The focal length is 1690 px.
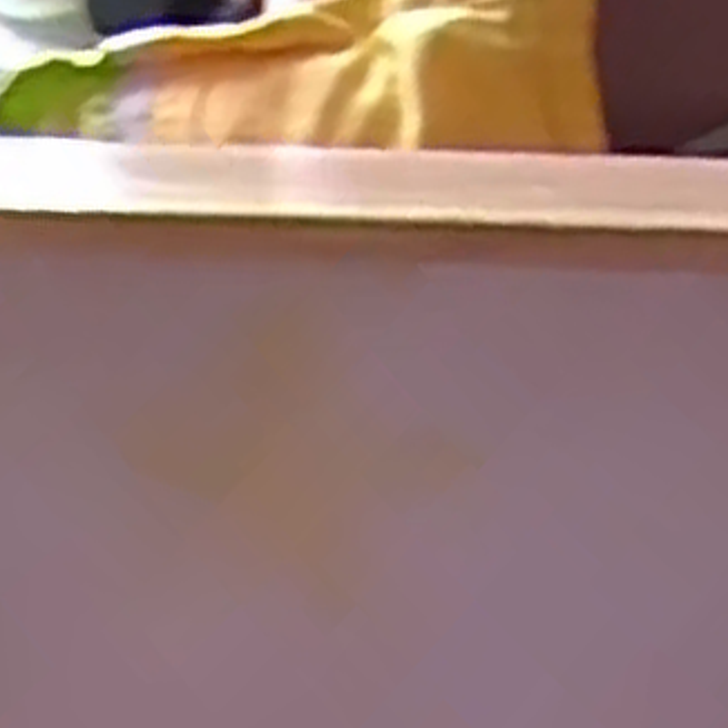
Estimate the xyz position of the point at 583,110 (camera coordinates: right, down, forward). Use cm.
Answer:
(5.6, -6.5, 43.4)

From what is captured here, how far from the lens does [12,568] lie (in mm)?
233

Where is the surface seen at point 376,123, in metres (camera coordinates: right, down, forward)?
(0.003, -0.061, 0.431)

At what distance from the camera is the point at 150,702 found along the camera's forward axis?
0.242 meters

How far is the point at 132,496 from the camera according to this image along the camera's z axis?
0.231 meters

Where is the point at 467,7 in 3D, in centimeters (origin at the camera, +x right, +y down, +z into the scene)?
(2.6, -8.9, 42.7)

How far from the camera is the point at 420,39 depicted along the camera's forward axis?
1.415 feet

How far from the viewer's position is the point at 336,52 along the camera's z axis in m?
0.449

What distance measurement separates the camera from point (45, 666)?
0.239 m

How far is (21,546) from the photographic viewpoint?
233 mm

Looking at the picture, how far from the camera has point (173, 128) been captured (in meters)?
0.464

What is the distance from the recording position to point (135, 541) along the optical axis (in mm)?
234
